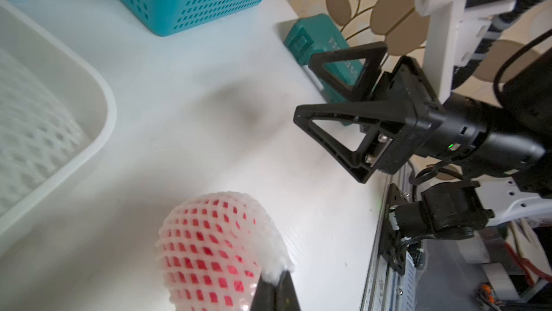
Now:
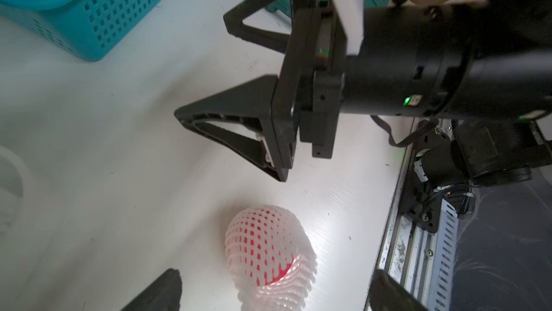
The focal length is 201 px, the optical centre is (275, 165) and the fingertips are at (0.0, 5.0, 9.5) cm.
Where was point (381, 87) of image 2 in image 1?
[440, 133]
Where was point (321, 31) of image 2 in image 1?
[422, 88]
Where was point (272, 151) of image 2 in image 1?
[386, 151]
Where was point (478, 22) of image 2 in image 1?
[493, 113]
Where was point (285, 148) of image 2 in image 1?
[402, 150]
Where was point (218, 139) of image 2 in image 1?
[321, 136]
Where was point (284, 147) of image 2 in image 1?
[401, 149]
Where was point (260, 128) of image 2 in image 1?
[395, 131]
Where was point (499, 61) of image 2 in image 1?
[503, 136]
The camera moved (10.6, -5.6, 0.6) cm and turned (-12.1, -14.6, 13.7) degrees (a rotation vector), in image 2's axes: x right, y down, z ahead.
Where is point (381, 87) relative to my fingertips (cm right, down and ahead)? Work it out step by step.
Match in image 1: (440, 133)
Lens distortion: small
Without the rotation = (440, 133) rotated by (12.1, 14.6, -13.7) degrees = (551, 4)
Parallax in x = 551 − 381 = 170 px
Pixels from centre = 551 − 275 = 276 px
Depth = (focal length × move right − pixels from centre × move ahead) / parallax = (201 × 10.6 − 276 × 0.6) / 170 = (2130.6 − 165.6) / 170 = 1965 / 170 = 11.6 cm
Right of the camera ≈ 6.2 cm
Down from the camera ≈ -4.1 cm
From the fingertips = (right, down, depth) − fingertips = (6.2, -4.1, 11.6) − (0.0, 5.0, 9.5) = (6.2, -9.1, 2.1) cm
Would the fingertips close on that exact spot? no
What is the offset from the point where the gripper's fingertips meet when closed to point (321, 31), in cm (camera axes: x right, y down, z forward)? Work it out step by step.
Match in image 1: (422, 88)
Lens distortion: small
Without the rotation = (422, 88) rotated by (12.1, 14.6, -13.7) degrees = (515, -57)
Parallax in x = 515 − 321 = 194 px
Pixels from centre = 515 − 275 = 240 px
Depth = (focal length × move right − pixels from centre × move ahead) / parallax = (201 × 10.6 − 240 × 0.6) / 194 = (2130.6 − 144) / 194 = 1986.6 / 194 = 10.2 cm
Right of the camera ≈ 2.3 cm
Down from the camera ≈ -6.3 cm
From the fingertips = (right, down, depth) − fingertips = (2.3, -6.3, 10.2) − (0.0, 5.0, 9.5) = (2.3, -11.3, 0.7) cm
Would the fingertips close on that exact spot? no
